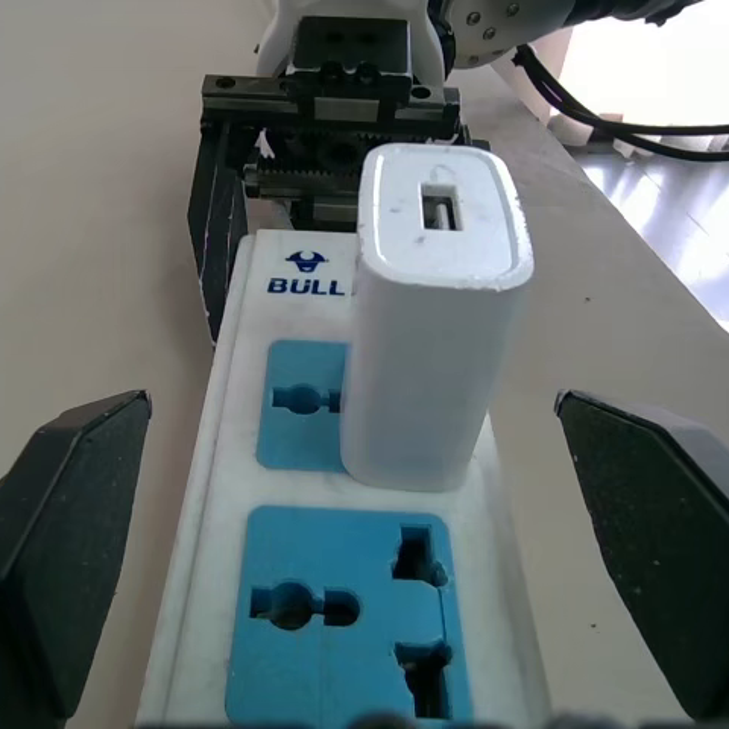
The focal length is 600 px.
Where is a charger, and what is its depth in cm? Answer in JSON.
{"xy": [432, 304], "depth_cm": 8.3}
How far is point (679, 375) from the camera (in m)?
0.173
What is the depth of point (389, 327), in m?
0.086
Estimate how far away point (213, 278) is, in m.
0.161
